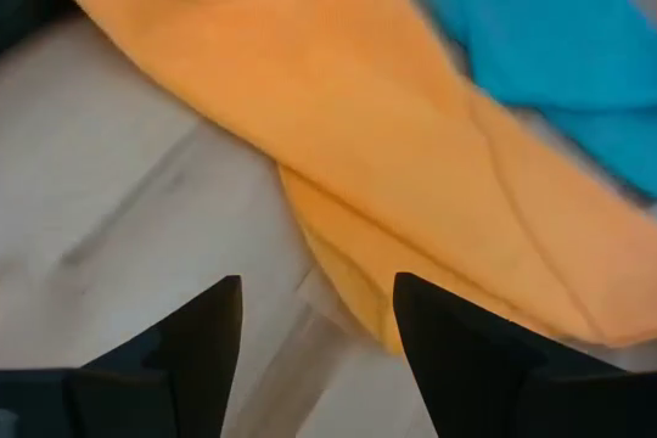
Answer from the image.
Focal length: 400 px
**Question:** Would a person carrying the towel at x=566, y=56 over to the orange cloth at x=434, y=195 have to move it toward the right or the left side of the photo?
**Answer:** Left.

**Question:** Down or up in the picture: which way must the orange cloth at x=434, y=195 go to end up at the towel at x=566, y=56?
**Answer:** Up.

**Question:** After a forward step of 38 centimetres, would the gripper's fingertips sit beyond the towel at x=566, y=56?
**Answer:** Yes.

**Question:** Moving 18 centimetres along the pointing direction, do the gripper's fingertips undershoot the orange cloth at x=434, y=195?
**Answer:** No.

